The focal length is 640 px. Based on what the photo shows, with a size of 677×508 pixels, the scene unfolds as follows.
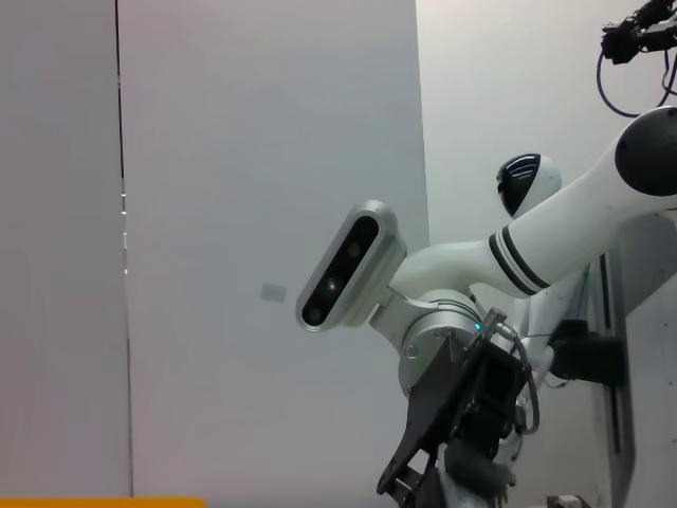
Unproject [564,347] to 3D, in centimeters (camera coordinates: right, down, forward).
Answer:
(68.1, 26.7, 190.4)

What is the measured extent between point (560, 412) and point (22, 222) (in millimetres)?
1957

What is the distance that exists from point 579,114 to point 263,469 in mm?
2022

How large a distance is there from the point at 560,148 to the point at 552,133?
2.42 inches

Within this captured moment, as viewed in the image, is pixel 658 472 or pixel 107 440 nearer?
pixel 107 440

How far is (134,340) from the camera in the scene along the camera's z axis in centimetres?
84.8

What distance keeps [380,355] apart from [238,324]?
0.19 meters

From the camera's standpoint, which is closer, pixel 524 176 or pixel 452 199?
pixel 524 176

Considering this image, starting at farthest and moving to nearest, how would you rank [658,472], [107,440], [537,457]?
1. [537,457]
2. [658,472]
3. [107,440]

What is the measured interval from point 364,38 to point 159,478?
0.62m

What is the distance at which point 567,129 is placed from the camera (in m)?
2.40

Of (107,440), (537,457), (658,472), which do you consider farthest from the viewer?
(537,457)

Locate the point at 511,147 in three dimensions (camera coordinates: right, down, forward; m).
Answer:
(0.670, -0.408, 2.418)

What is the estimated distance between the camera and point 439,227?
2.44m

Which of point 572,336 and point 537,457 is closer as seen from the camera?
point 572,336

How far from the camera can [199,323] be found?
0.84 m

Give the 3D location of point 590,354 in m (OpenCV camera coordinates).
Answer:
(0.756, 0.285, 1.900)

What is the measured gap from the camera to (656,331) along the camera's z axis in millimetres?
1893

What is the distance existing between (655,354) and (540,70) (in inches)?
44.05

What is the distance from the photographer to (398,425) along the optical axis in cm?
80.0

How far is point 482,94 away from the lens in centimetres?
243.4

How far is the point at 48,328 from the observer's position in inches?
32.44

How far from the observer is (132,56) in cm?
86.7
